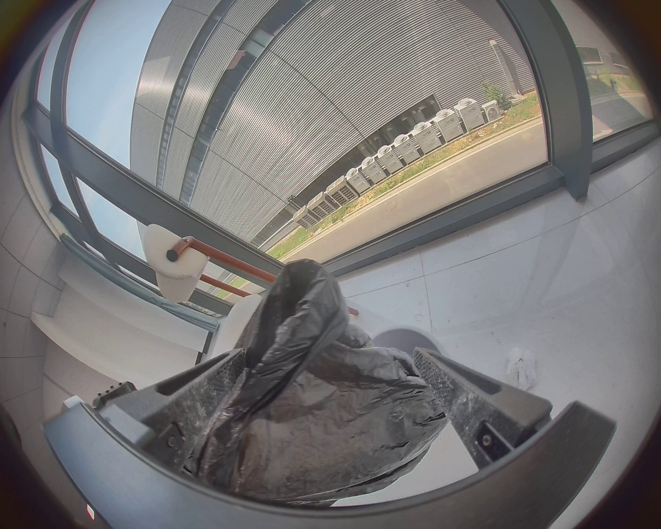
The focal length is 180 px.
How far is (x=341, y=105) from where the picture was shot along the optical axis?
395 mm

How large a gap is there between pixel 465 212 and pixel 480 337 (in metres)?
0.429

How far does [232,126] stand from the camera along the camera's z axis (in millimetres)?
453

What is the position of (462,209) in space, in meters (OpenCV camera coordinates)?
(0.495, -0.208, 0.550)

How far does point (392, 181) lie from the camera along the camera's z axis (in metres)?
0.584

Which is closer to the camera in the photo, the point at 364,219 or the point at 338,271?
the point at 364,219

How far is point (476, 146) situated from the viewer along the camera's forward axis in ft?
1.318

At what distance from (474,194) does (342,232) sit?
588 mm

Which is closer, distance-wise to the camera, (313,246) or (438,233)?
(438,233)

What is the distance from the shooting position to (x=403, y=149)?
18.88 inches

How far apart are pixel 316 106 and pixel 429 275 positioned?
66.3cm

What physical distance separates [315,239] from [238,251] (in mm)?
444

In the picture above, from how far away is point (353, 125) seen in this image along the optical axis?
443mm

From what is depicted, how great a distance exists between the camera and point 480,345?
14.99 inches

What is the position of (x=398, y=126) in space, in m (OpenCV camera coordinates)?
(0.204, -0.406, 0.423)

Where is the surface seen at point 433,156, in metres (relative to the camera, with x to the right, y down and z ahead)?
(0.338, -0.355, 0.475)

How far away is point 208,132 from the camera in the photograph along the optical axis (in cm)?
46.2

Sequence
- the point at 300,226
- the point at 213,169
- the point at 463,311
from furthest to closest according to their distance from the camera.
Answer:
the point at 300,226
the point at 213,169
the point at 463,311

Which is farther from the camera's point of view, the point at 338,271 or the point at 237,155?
the point at 338,271

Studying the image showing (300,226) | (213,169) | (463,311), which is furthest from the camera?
(300,226)

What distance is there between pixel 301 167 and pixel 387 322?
2.135 feet

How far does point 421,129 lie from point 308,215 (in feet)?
1.797

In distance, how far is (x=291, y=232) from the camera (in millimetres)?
869
